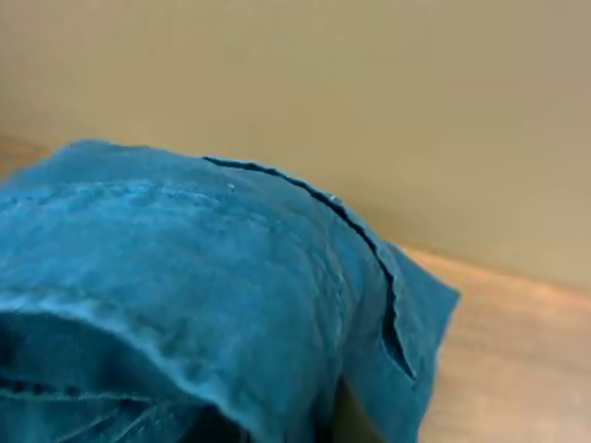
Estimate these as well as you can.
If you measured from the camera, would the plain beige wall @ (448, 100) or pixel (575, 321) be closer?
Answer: plain beige wall @ (448, 100)
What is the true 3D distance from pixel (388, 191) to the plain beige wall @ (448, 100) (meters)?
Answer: 0.105
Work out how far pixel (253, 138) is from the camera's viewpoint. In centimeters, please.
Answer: 35.0
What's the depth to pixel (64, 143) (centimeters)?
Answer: 40.8
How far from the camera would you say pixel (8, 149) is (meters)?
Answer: 0.421
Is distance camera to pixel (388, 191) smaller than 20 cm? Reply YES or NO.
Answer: NO.
